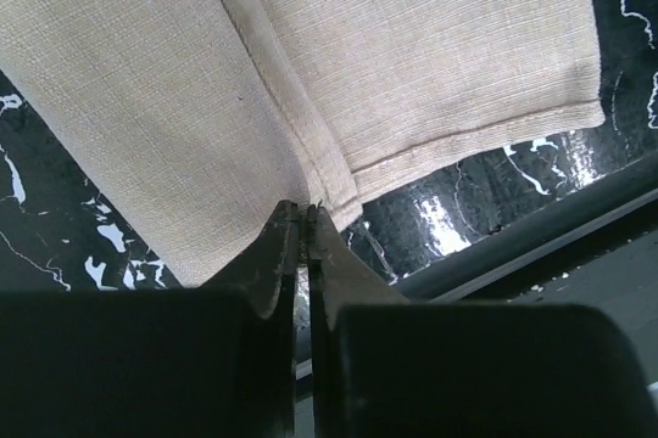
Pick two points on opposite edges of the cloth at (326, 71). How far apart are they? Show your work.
Real span ≈ 19.2 cm
Edge pixels: (4, 71), (598, 71)
Span in pixels = 598 − 4 = 594 px
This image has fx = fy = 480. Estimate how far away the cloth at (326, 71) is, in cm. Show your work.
Distance from the camera = focal length × real span / span in pixels = 480 × 19.2 / 594 = 15.5 cm
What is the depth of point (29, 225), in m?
0.17
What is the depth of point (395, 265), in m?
0.21
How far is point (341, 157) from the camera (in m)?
0.17
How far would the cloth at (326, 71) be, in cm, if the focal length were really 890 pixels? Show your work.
Distance from the camera = focal length × real span / span in pixels = 890 × 19.2 / 594 = 28.8 cm
